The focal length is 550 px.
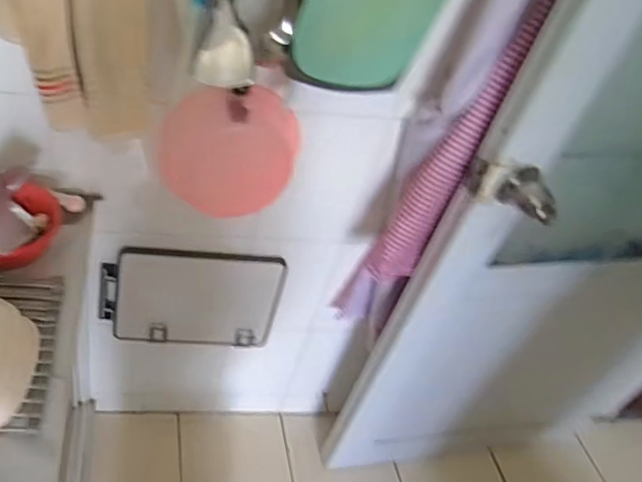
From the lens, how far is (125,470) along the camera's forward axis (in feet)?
4.438

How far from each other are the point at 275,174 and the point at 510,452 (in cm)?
131.1

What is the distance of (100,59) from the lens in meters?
0.652

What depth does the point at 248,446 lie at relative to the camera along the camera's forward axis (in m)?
1.554

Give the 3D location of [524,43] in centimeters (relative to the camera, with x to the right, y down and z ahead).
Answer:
(27.4, -28.4, 87.1)

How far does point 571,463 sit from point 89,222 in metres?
1.641

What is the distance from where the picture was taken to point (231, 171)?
97.2 cm

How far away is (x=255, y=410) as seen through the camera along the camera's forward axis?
5.255 feet

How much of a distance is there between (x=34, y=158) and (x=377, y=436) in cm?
102.2

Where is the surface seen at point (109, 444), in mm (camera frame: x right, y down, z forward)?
(-558, 538, 1369)

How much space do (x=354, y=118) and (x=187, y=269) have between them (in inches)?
18.37

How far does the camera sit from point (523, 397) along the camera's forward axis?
6.270 ft

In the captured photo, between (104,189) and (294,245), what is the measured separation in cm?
43.0

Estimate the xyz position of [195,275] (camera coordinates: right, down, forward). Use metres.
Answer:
(-0.281, 0.076, 1.182)

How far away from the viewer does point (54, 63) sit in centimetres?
65.2

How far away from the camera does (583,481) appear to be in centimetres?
186.8

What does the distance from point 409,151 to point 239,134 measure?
0.317 meters

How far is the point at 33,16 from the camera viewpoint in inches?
24.12
